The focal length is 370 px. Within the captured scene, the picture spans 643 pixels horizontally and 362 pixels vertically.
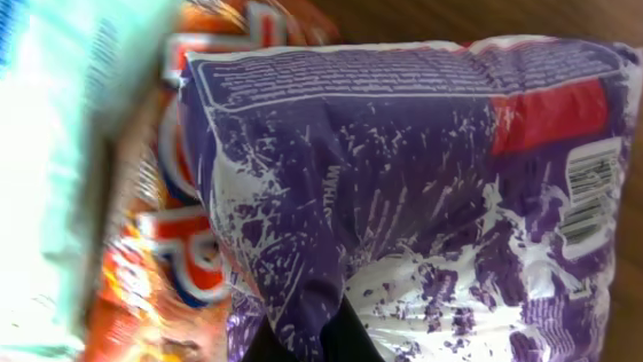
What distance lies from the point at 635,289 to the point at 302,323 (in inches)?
8.63

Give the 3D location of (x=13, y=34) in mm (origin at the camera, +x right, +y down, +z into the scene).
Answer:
(-61, -29, 69)

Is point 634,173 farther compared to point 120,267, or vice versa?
point 634,173

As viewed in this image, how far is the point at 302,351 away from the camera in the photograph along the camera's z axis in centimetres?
6.7

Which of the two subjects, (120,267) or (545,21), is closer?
(120,267)

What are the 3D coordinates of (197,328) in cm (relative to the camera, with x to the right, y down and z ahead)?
(-3.8, 4.5, 11.2)

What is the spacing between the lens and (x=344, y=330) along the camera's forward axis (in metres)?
0.068

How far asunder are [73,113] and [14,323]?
5.6 cm

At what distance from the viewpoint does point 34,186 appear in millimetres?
78

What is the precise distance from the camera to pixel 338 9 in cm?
13.1

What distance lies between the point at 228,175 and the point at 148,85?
5.3cm

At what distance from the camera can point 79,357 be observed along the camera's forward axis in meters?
0.109

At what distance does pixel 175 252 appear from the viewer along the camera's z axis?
105 mm

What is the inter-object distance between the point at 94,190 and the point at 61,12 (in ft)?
0.146

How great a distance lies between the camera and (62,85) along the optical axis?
0.075 m

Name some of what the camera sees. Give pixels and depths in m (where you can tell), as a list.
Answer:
- purple snack bag [397, 209]
- barcode [586, 196]
- mint-green packet [18, 150]: 0.074 m

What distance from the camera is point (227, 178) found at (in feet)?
0.203

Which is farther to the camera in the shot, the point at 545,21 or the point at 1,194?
the point at 545,21
